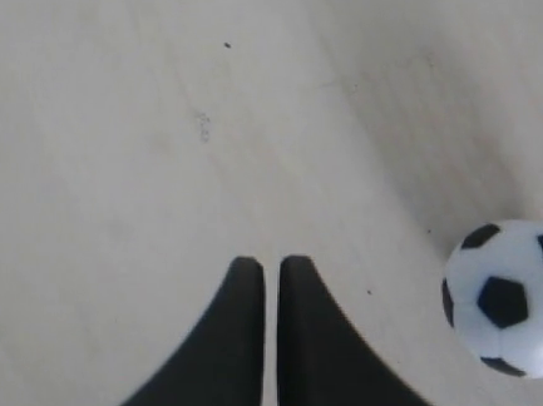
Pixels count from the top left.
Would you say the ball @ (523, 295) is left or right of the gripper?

Right

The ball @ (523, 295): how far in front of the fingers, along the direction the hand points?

Roughly 0.7 cm

